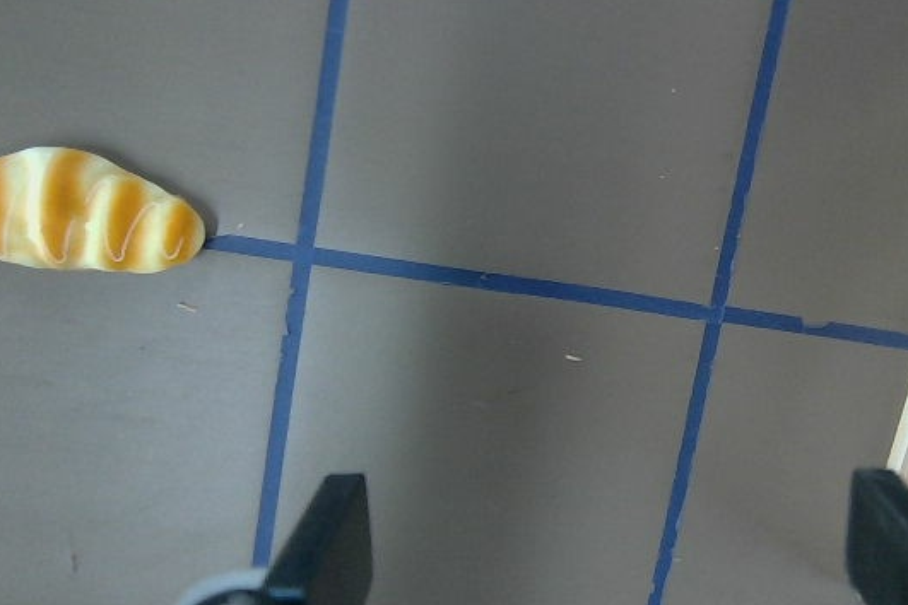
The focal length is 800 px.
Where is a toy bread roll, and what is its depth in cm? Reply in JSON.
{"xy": [65, 209], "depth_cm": 39.5}
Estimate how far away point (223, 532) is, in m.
0.462
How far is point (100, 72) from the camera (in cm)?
41.7
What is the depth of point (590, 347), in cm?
46.8
